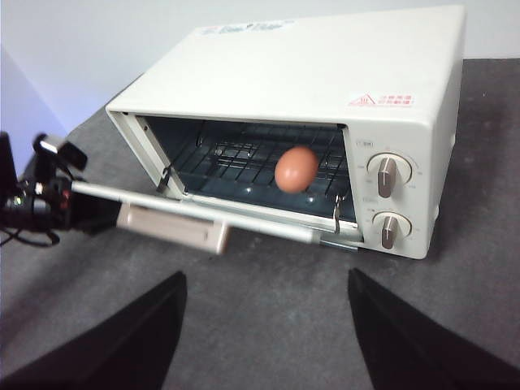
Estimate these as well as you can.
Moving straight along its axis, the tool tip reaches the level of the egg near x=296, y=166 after 11 inches.
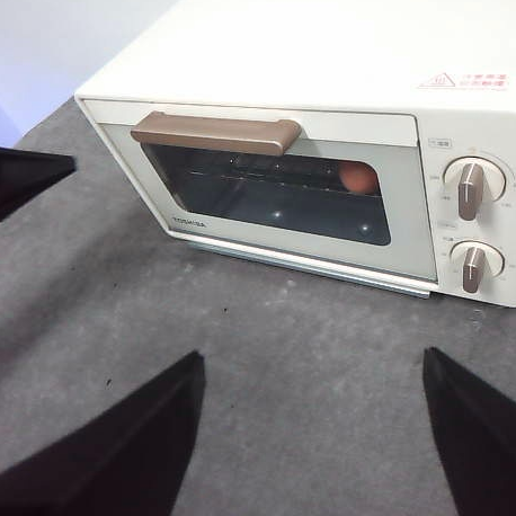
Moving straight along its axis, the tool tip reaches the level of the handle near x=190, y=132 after 10 inches.
